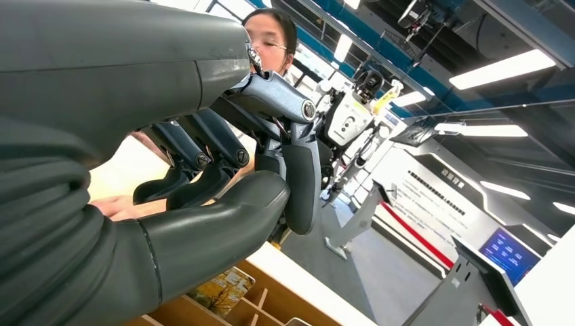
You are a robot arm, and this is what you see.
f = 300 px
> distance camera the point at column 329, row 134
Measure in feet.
7.3 ft
